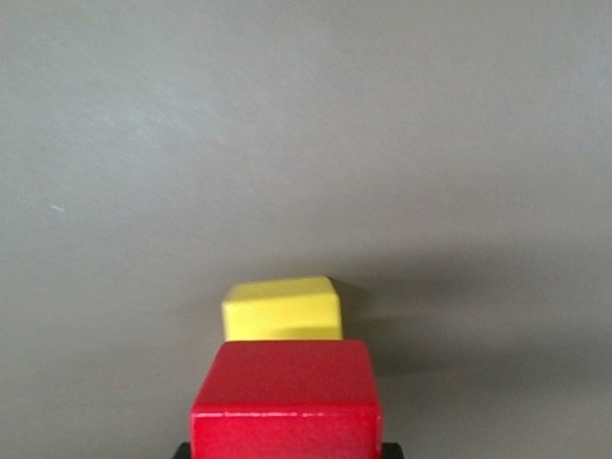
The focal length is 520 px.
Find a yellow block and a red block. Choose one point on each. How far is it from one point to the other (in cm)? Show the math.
Yellow block: at (283, 308), depth ≈ 23.4 cm
Red block: at (285, 412), depth ≈ 13.4 cm
Offset across the image ≈ 2.1 cm
Depth offset = 23.4 − 13.4 = 10.0 cm
Total distance = √(offset across the image² + depth offset²) = √(2.1² + 10.0²) = 10.2 cm
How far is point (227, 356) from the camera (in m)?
0.167
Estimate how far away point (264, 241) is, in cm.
27.8
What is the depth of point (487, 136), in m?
0.277
